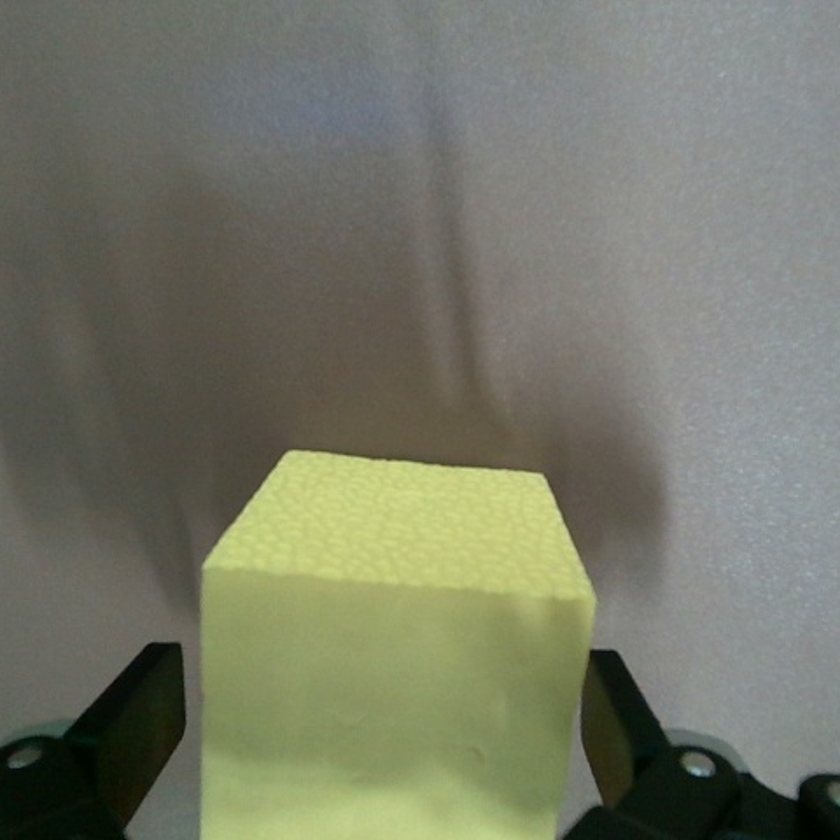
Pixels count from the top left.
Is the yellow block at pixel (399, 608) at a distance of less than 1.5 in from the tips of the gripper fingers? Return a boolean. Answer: False
